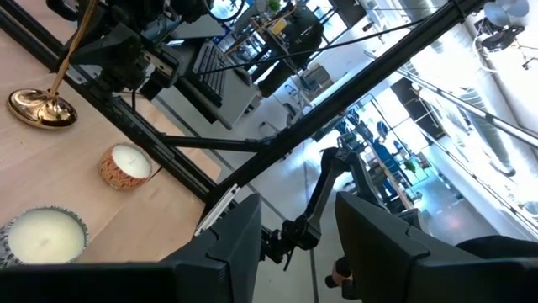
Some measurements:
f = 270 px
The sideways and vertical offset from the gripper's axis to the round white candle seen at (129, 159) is 19.9 cm to the left and 7.5 cm down.
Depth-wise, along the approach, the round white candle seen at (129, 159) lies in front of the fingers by 23.9 cm.
